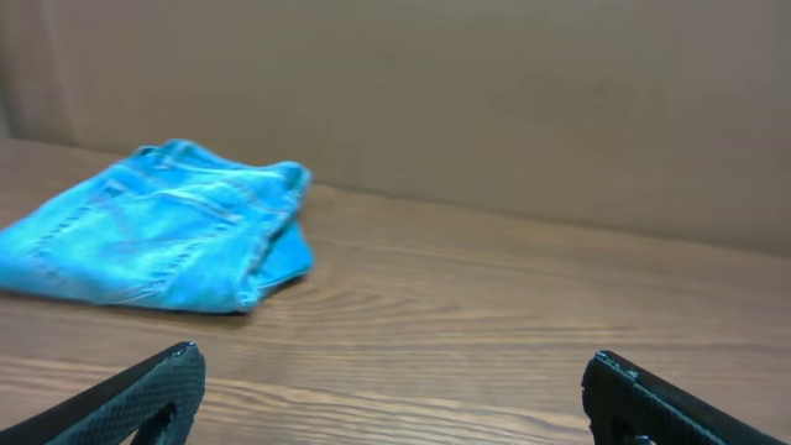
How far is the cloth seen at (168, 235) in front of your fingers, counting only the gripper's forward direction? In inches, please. 9.8 inches
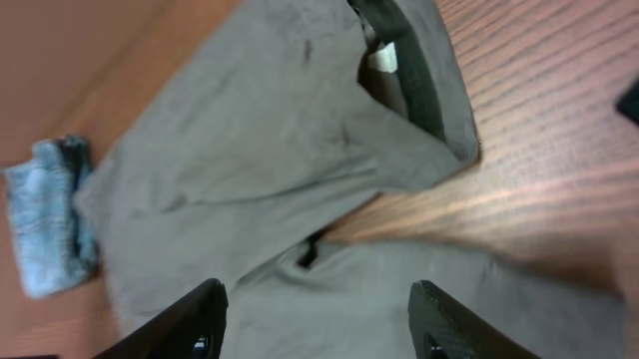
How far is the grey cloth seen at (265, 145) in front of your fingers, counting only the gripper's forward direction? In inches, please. 9.6 inches
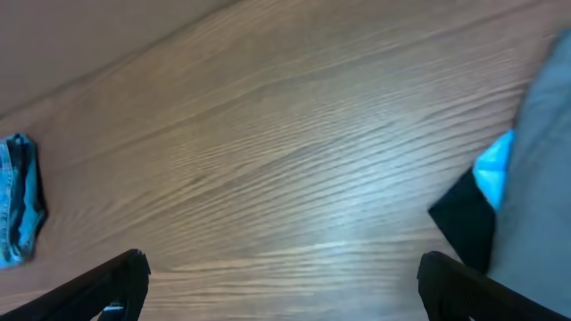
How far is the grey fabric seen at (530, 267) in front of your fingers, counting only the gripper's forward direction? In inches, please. 4.0 inches
